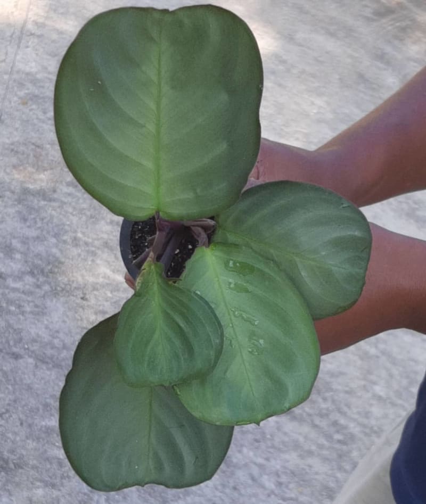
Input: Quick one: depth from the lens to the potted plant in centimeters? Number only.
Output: 87.0
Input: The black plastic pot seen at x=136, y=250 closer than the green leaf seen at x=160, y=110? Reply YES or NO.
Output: NO
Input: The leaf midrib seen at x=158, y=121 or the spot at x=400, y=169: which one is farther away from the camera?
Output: spot at x=400, y=169
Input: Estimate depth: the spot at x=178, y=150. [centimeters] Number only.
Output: 82.8
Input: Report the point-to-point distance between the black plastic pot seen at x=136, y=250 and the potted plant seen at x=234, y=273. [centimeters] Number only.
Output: 25.7
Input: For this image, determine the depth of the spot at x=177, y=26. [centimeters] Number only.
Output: 77.9
